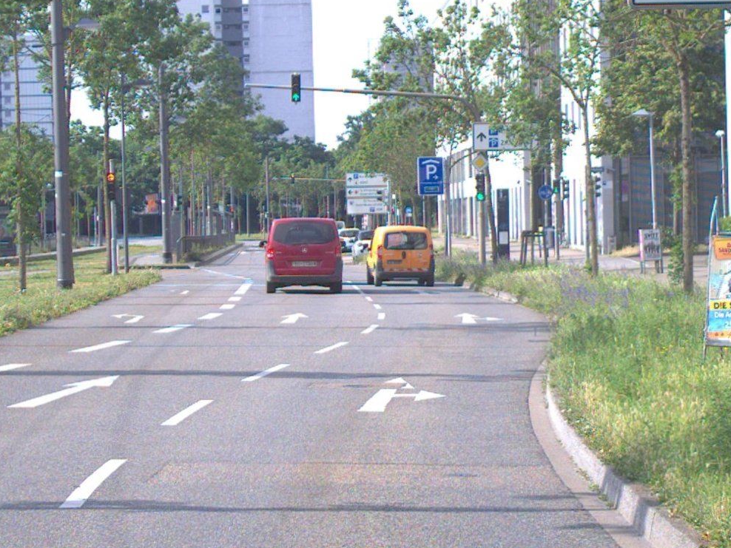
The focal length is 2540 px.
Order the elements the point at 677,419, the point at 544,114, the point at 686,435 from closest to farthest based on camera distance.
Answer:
the point at 686,435, the point at 677,419, the point at 544,114

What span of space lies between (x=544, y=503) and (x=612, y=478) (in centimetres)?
106

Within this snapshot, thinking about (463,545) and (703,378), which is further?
(703,378)

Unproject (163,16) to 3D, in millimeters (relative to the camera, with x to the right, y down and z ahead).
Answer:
(-5194, -6591, 65182)

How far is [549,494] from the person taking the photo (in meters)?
14.6

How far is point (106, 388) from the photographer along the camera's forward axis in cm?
2376

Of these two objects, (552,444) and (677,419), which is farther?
(552,444)

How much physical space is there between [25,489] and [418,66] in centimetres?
6476

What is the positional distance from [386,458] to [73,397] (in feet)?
20.3

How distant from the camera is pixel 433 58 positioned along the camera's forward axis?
255 feet

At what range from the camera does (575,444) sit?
1814 centimetres

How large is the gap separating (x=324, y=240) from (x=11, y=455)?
4477cm

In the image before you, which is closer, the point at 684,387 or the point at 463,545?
the point at 463,545

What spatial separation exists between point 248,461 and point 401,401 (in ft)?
19.5

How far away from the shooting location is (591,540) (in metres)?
12.6

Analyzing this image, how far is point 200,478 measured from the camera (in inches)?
612

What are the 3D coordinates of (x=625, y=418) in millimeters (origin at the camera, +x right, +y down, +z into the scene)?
(1711, 947, 16732)

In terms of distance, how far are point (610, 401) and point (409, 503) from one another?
4.33 m

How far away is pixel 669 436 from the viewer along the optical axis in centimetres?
1459

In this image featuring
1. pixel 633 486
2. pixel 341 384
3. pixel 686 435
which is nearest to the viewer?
pixel 633 486

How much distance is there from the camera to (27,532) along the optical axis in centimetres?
1271

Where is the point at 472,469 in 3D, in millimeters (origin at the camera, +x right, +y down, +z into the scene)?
(687, 1246, 16305)

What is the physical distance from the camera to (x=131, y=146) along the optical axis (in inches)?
3091
